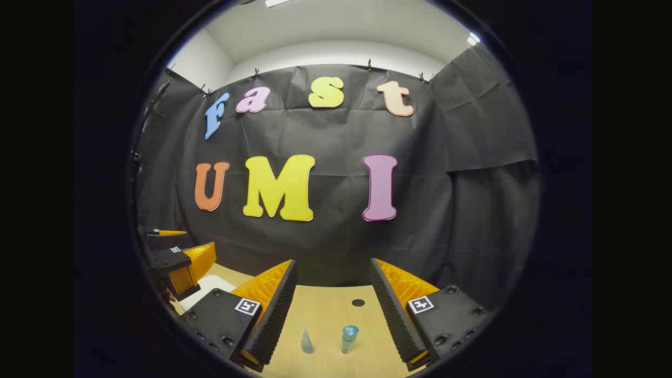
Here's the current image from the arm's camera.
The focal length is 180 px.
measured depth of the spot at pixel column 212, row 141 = 856 mm
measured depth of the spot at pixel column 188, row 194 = 850 mm
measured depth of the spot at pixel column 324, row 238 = 742 mm
